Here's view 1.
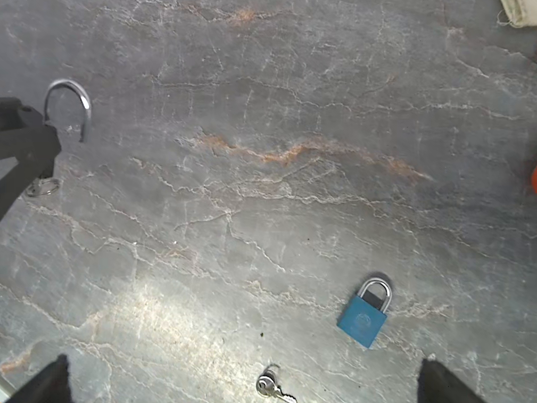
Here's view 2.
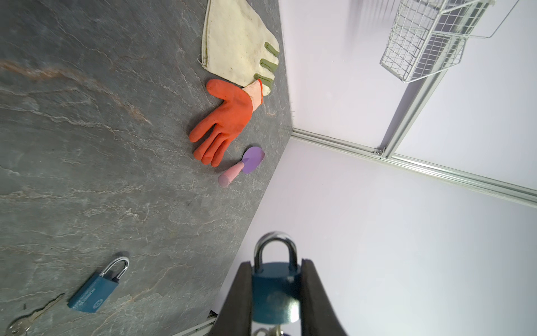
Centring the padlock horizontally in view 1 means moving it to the left.
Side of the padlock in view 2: left.
